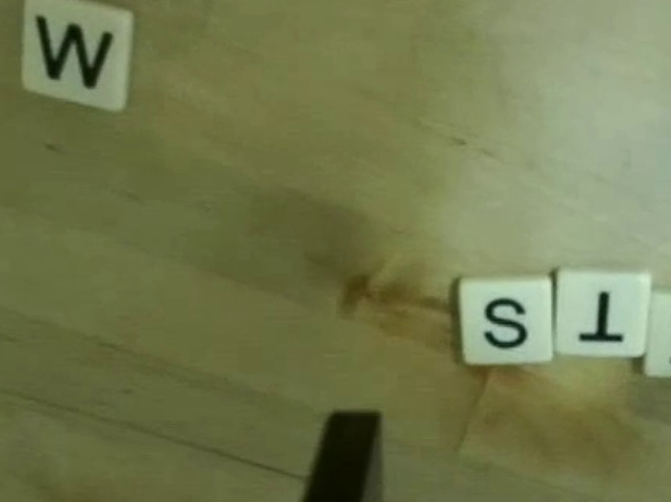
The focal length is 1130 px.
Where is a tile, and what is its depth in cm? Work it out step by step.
Location: (72, 29)
Edge pixels: (22, 38), (130, 62)
Apparent size = sqrt((130 - 22)^2 + (62 - 38)^2) = 111 px
Real size ≈ 2.0 cm
Depth = focal length * real size / apparent size = 1130 * 2.0 / 111 = 20.4 cm
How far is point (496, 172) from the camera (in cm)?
21.8
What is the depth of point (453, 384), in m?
0.240
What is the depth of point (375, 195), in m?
0.221
